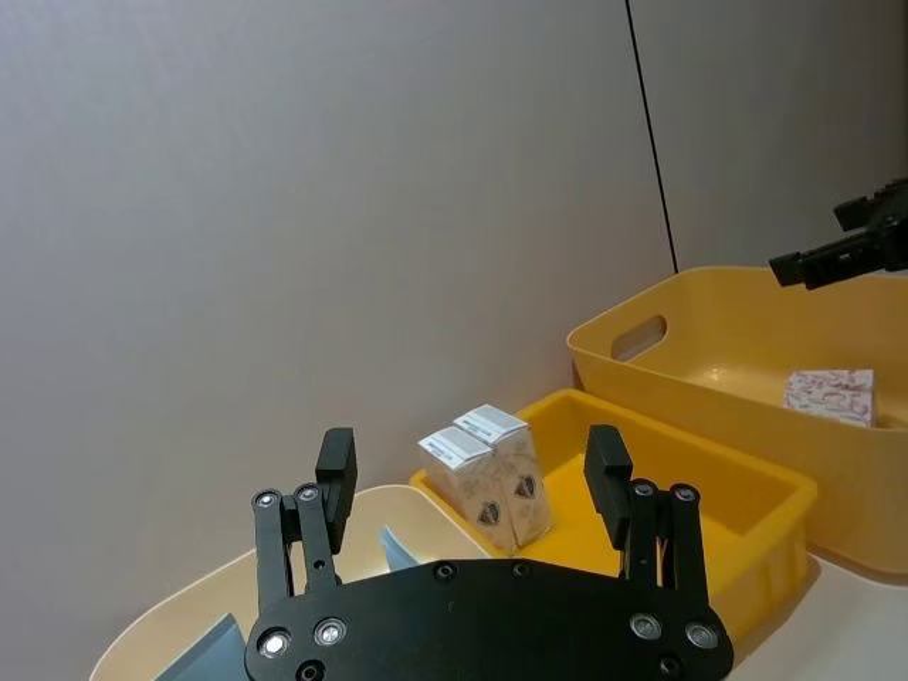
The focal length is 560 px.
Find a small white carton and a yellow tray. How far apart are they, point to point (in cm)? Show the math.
Small white carton: pixel (493, 426), depth ≈ 43.8 cm
Yellow tray: pixel (758, 502), depth ≈ 36.7 cm
Difference in the image plane ≈ 17.6 cm
Depth difference = 43.8 - 36.7 = 7.1 cm
Total distance = sqrt(difference in the image plane^2 + depth difference^2) = sqrt(17.6^2 + 7.1^2) = 19.0 cm
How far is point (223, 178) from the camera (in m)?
0.375
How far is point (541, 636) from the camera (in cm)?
11.1
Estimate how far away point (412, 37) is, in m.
0.416
